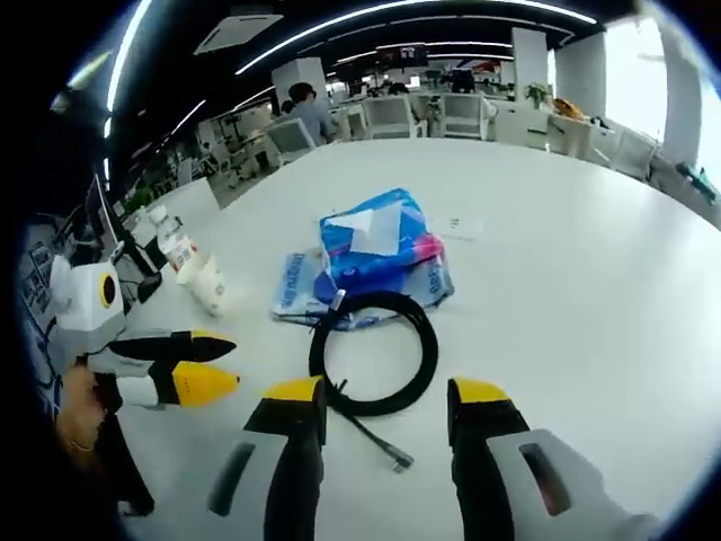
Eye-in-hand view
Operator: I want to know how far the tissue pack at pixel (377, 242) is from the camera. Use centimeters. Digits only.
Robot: 25.8
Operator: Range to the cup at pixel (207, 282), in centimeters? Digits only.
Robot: 26.2
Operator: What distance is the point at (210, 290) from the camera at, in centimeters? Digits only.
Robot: 26.7
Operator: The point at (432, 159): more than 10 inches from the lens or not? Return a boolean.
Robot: true
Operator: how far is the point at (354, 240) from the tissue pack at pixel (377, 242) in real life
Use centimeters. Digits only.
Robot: 2.6
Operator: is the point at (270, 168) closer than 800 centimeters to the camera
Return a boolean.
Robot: true
